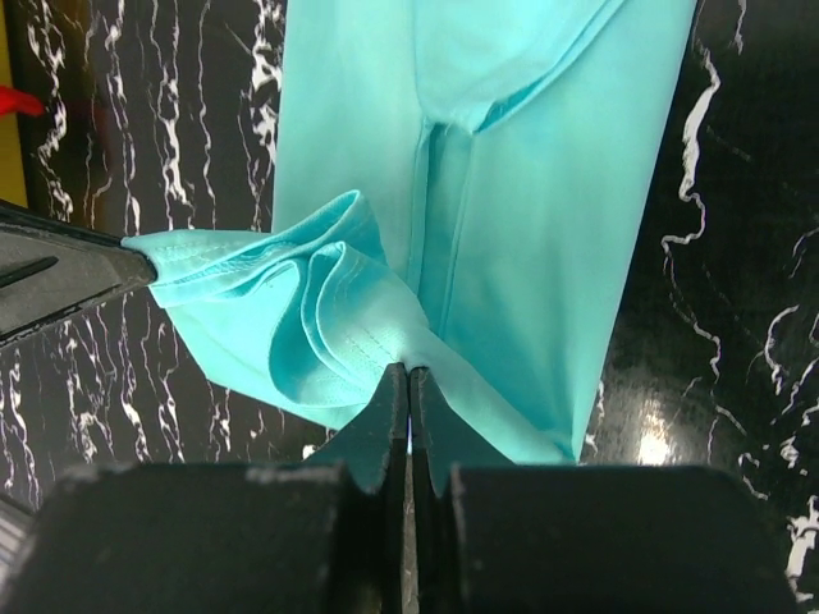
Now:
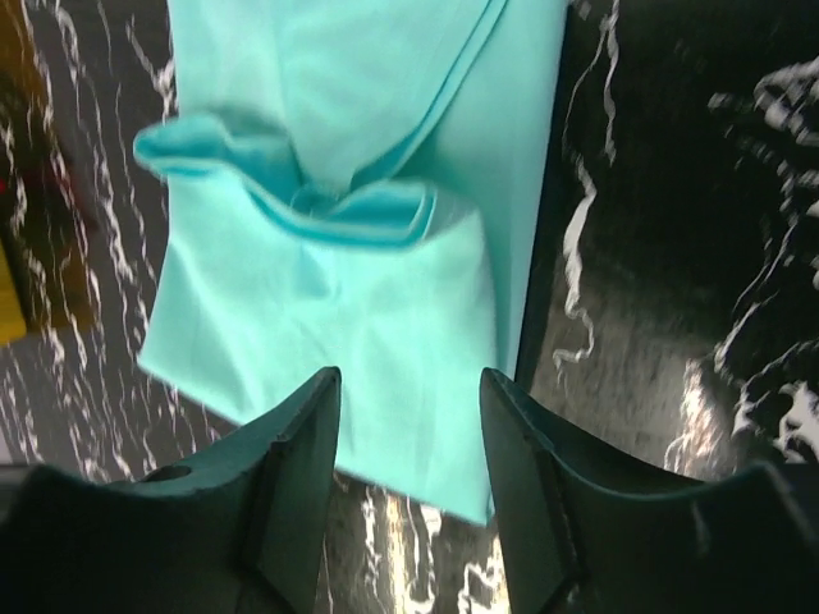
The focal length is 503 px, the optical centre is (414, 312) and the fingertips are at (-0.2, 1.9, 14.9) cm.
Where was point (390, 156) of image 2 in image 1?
[524, 92]
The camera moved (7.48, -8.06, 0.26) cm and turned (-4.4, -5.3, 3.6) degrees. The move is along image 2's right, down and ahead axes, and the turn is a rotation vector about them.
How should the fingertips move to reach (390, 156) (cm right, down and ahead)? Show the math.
In image 1: (524, 92)
Lens distortion: small
With the camera's turn undone = (524, 92) rotated by (4.4, 5.3, -3.6) degrees = (563, 30)
Parallax in x = 563 - 390 = 173 px
Pixels from centre = 563 - 414 = 149 px
Depth = (focal length * move right - pixels from centre * move ahead) / parallax = (503 * 7.48 - 149 * 0.26) / 173 = (3762.44 - 38.74) / 173 = 3723.7 / 173 = 21.5 cm
Right of the camera = (x - centre x) * depth / focal length = (390 - 414) * 21.5 / 503 = -1.0 cm
Down from the camera = (y - centre y) * depth / focal length = (156 - 312) * 21.5 / 503 = -6.7 cm
From the fingertips = (right, down, depth) - fingertips = (-1.0, -6.7, 21.5) - (-0.2, 1.9, 14.9) = (-0.8, -8.6, 6.6) cm
Would the fingertips close on that exact spot? no
